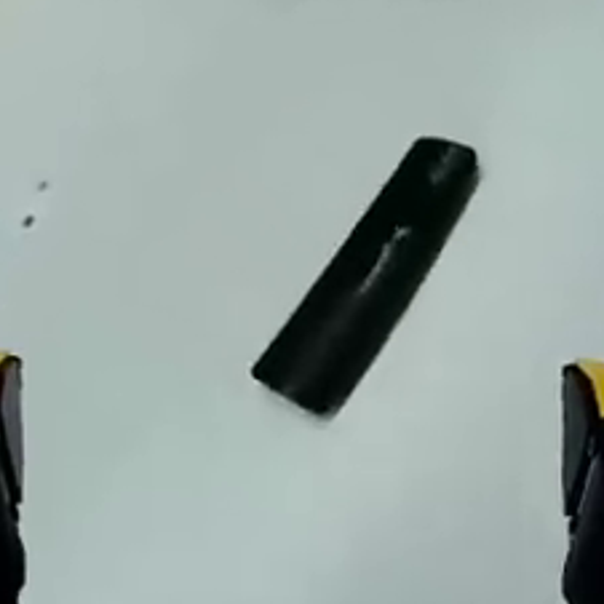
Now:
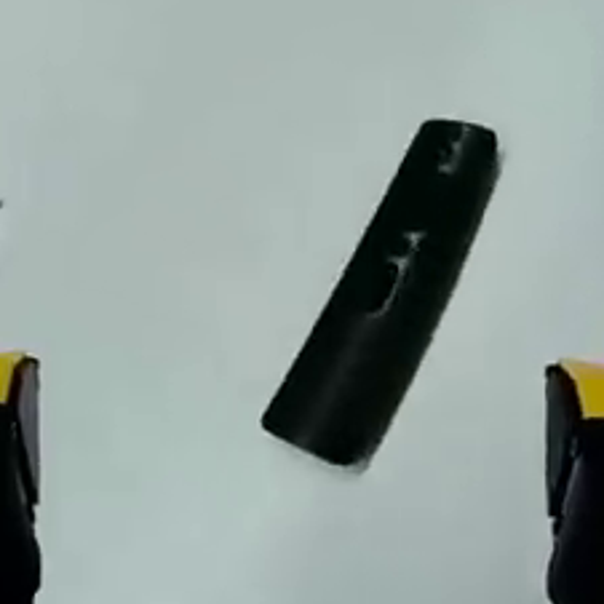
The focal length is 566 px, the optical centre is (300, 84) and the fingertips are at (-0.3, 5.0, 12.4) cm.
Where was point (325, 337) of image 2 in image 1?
[313, 308]
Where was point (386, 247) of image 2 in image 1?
[374, 237]
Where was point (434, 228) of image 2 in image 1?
[417, 225]
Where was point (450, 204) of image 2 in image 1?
[432, 207]
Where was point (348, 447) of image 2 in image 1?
[324, 397]
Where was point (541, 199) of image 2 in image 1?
[513, 210]
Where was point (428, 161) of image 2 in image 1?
[419, 171]
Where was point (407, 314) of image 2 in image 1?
[384, 292]
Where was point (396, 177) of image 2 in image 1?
[389, 182]
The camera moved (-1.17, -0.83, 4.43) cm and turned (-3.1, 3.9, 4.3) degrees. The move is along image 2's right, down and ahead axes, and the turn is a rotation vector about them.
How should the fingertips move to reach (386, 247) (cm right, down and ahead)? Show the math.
Same point in image 1: (374, 237)
Lens distortion: small
Without the rotation = (374, 237) rotated by (3.1, -3.9, -4.3) degrees = (344, 199)
Parallax in y = 199 - 247 = -48 px
Pixels from centre = 199 - 84 = 115 px
Depth = (focal length * move down - pixels from centre * move ahead) / parallax = (566 * (-0.83) - 115 * 4.43) / (-48) = (-469.78 - 509.45) / (-48) = -979.23 / (-48) = 20.4 cm
Right of the camera: about 3.2 cm
Down from the camera: about 6.1 cm
Offset = (right, down, depth) - fingertips = (3.2, 6.1, 20.4) - (-0.3, 5.0, 12.4) = (3.5, 1.1, 8.0) cm
Between the fingers? no
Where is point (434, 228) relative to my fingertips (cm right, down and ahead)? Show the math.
Same point in image 1: (417, 225)
Lens distortion: small
Without the rotation = (417, 225) rotated by (3.1, -3.9, -4.3) degrees = (385, 184)
Parallax in x = 385 - 434 = -49 px
Pixels from centre = 385 - 300 = 85 px
Depth = (focal length * move right - pixels from centre * move ahead) / parallax = (566 * (-1.17) - 85 * 4.43) / (-49) = (-662.22 - 376.55) / (-49) = -1038.77 / (-49) = 21.2 cm
Right of the camera: about 5.2 cm
Down from the camera: about 5.6 cm
Offset = (right, down, depth) - fingertips = (5.2, 5.6, 21.2) - (-0.3, 5.0, 12.4) = (5.5, 0.6, 8.8) cm
Between the fingers? no
